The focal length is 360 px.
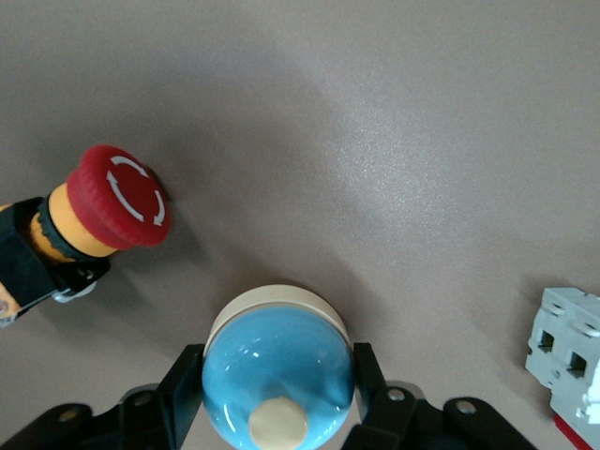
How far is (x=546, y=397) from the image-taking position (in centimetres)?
17.7

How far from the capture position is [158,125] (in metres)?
0.137

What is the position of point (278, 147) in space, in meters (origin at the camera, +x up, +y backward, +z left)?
(0.031, -0.142, 0.009)

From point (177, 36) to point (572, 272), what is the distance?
7.56 inches

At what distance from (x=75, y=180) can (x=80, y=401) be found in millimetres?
112

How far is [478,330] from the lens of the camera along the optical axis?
0.166m

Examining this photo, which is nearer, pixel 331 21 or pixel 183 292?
pixel 331 21

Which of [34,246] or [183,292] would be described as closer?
[34,246]

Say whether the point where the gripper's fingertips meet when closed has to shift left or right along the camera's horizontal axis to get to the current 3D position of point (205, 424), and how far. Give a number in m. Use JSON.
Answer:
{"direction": "left", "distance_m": 0.035}

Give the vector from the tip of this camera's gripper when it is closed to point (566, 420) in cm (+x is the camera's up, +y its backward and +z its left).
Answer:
(-3.2, -0.6, -13.5)

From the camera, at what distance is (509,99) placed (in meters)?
0.142

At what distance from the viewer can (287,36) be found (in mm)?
132

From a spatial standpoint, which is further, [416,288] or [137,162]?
[416,288]

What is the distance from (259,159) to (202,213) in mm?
31

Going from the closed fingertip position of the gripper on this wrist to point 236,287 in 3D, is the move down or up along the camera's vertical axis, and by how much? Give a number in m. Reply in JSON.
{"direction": "up", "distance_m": 0.034}

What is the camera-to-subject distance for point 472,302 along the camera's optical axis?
0.534ft

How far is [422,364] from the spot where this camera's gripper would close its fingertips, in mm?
67

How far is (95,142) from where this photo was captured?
0.137 m

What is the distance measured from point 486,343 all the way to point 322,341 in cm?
8.9

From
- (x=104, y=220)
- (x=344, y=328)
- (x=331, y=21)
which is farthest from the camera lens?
(x=344, y=328)

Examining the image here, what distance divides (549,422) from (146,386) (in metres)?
0.192

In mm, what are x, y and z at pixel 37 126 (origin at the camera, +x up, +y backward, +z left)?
(38, -134, 99)

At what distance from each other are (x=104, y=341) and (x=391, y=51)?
0.168m

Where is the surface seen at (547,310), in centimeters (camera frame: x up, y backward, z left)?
(-3.8, -16.0, -11.0)

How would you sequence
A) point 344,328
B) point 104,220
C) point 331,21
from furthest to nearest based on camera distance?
1. point 344,328
2. point 331,21
3. point 104,220

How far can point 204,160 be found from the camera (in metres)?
0.141

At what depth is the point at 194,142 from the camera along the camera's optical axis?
5.49 inches
